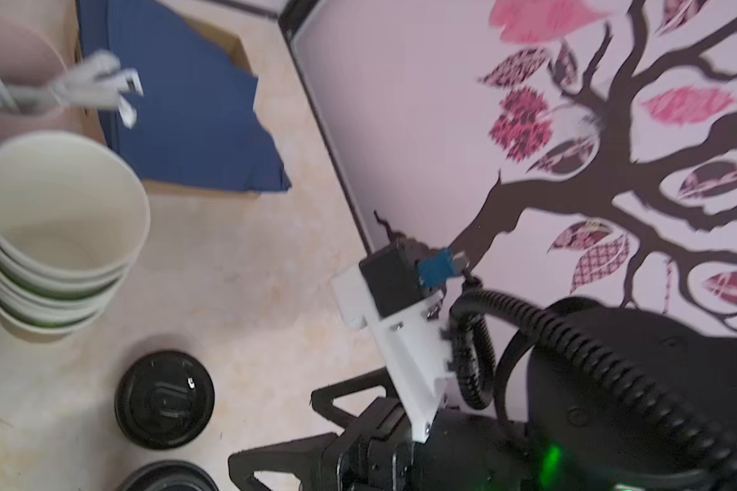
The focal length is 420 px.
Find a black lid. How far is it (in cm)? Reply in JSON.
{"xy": [166, 388], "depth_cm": 42.9}
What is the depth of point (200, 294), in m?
0.502
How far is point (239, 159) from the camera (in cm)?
52.2
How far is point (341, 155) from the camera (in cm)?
81.4
